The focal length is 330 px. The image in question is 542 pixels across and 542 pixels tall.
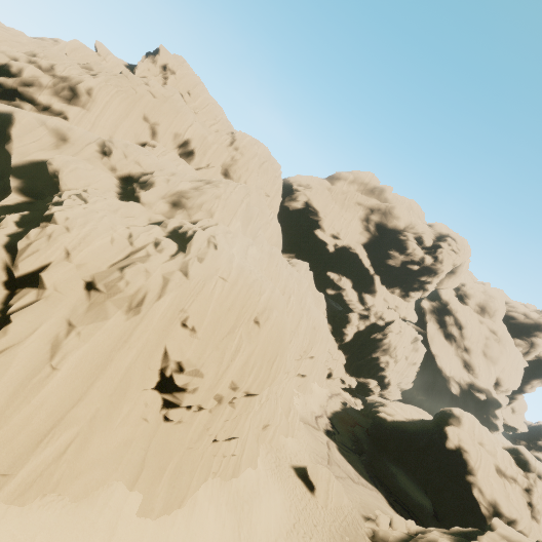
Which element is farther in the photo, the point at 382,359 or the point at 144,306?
the point at 382,359

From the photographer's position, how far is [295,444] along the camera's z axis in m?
29.2

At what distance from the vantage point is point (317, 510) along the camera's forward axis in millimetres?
22791

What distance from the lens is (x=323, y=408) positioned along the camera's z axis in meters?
44.7

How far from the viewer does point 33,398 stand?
10273 mm

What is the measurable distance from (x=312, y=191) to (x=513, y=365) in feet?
202

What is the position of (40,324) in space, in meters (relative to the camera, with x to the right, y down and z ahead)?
(-8.29, 1.97, 11.86)

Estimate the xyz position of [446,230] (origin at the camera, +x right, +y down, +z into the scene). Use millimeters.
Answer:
(36784, -8367, 69018)

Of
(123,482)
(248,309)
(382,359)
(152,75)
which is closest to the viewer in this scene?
(123,482)

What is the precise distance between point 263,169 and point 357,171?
2996 cm

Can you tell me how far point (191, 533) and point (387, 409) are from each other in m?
35.0

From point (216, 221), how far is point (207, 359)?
1016cm

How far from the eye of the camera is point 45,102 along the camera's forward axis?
107ft

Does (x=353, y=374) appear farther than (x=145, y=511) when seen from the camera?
Yes

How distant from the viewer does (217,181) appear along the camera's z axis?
26.7 m

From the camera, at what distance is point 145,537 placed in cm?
1141

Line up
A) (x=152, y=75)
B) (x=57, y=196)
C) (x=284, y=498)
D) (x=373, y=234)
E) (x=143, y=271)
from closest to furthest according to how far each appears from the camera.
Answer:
(x=143, y=271) < (x=57, y=196) < (x=284, y=498) < (x=152, y=75) < (x=373, y=234)

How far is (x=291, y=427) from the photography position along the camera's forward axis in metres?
30.1

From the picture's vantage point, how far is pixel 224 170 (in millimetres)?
44604

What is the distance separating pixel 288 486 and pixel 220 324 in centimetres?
1555

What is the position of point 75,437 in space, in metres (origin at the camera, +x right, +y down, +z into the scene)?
(-6.61, 5.66, 10.89)

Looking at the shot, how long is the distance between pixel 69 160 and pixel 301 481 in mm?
29053
